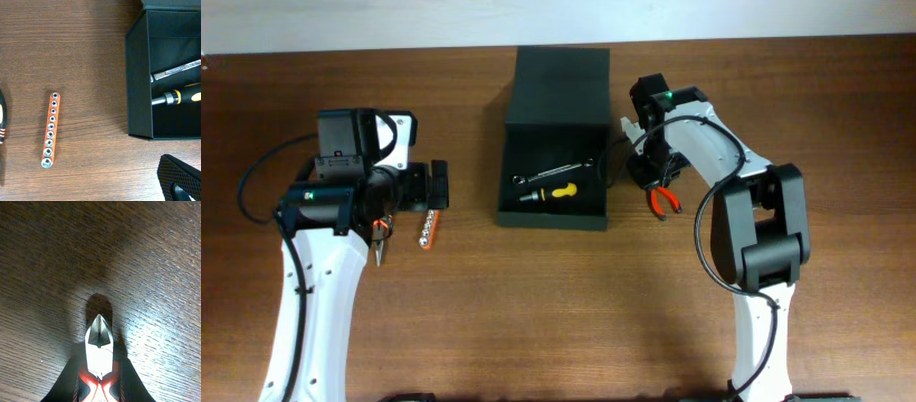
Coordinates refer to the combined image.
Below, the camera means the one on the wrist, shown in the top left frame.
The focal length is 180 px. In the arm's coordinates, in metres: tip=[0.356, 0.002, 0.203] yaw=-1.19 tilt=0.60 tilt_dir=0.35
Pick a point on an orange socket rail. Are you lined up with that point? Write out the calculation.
Orange socket rail: pixel (51, 130)
Going straight down, the gripper lands at: (70, 138)
Error right in the image ≈ -0.031 m
Error up in the image ≈ 0.014 m
Image right, in the arm's axes = (cos(yaw), sin(yaw)) = (cos(-1.19), sin(-1.19)) = (0.372, -0.928)
Image up, in the arm's axes = (-sin(yaw), cos(yaw)) = (0.928, 0.372)
Move = error right * image right + error up * image up = -0.031 * (0.372, -0.928) + 0.014 * (0.928, 0.372) = (0.001, 0.034) m
Goal = tip + move = (0.356, 0.002) + (0.001, 0.034) = (0.357, 0.036) m
Length of the move = sqrt(0.001^2 + 0.034^2) = 0.034 m
Lined up (within 0.02 m)? 0.034 >= 0.02, so no
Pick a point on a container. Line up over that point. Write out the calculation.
Container: pixel (138, 84)
Going straight down, the gripper lands at: (70, 138)
Error right in the image ≈ 0.102 m
Error up in the image ≈ 0.084 m
Image right, in the arm's axes = (cos(yaw), sin(yaw)) = (cos(-1.19), sin(-1.19)) = (0.372, -0.928)
Image up, in the arm's axes = (-sin(yaw), cos(yaw)) = (0.928, 0.372)
Move = error right * image right + error up * image up = 0.102 * (0.372, -0.928) + 0.084 * (0.928, 0.372) = (0.116, -0.063) m
Goal = tip + move = (0.356, 0.002) + (0.116, -0.063) = (0.472, -0.061) m
Length of the move = sqrt(0.116^2 + (-0.063)^2) = 0.132 m
Lined up already (within 0.02 m)? 0.132 >= 0.02, so no
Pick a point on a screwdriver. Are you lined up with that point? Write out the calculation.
Screwdriver: pixel (185, 95)
Going straight down, the gripper lands at: (70, 138)
Error right in the image ≈ 0.186 m
Error up in the image ≈ 0.072 m
Image right, in the arm's axes = (cos(yaw), sin(yaw)) = (cos(-1.19), sin(-1.19)) = (0.372, -0.928)
Image up, in the arm's axes = (-sin(yaw), cos(yaw)) = (0.928, 0.372)
Move = error right * image right + error up * image up = 0.186 * (0.372, -0.928) + 0.072 * (0.928, 0.372) = (0.136, -0.146) m
Goal = tip + move = (0.356, 0.002) + (0.136, -0.146) = (0.492, -0.144) m
Length of the move = sqrt(0.136^2 + (-0.146)^2) = 0.200 m
Lined up (within 0.02 m)? 0.200 >= 0.02, so no
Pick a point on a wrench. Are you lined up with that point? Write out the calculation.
Wrench: pixel (186, 66)
Going straight down, the gripper lands at: (70, 138)
Error right in the image ≈ 0.205 m
Error up in the image ≈ 0.127 m
Image right, in the arm's axes = (cos(yaw), sin(yaw)) = (cos(-1.19), sin(-1.19)) = (0.372, -0.928)
Image up, in the arm's axes = (-sin(yaw), cos(yaw)) = (0.928, 0.372)
Move = error right * image right + error up * image up = 0.205 * (0.372, -0.928) + 0.127 * (0.928, 0.372) = (0.194, -0.143) m
Goal = tip + move = (0.356, 0.002) + (0.194, -0.143) = (0.550, -0.141) m
Length of the move = sqrt(0.194^2 + (-0.143)^2) = 0.241 m
Lined up (within 0.02 m)? 0.241 >= 0.02, so no
